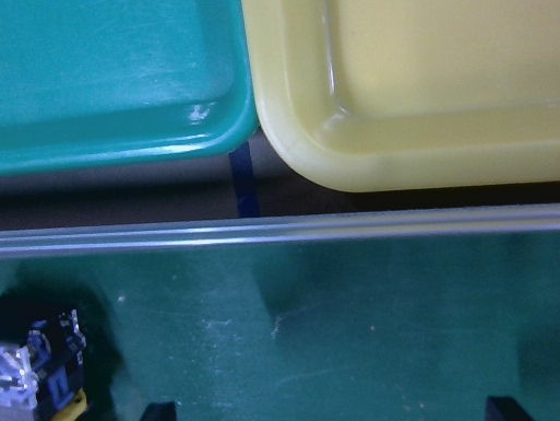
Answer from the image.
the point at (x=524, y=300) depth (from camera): 14.4cm.
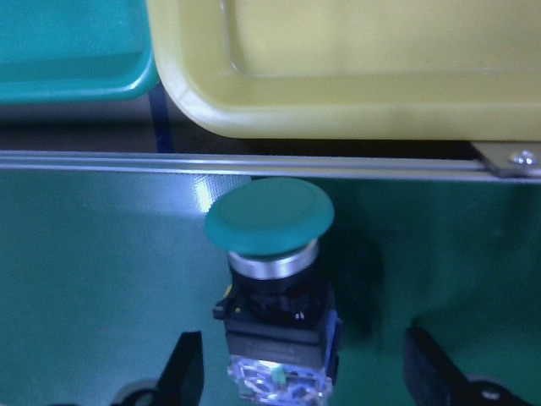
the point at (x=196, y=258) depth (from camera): 16.1cm.
